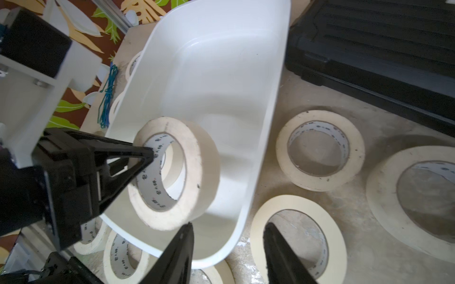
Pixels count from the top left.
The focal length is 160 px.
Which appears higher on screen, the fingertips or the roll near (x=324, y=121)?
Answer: the roll near (x=324, y=121)
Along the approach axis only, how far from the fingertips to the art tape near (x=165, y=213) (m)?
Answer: 0.056 meters
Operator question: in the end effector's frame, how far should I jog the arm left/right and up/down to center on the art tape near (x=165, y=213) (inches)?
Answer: 2.6 inches to the left, 2.0 inches down
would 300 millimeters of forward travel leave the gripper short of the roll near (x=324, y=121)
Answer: no
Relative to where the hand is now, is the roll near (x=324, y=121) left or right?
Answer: right
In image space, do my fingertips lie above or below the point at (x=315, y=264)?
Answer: above
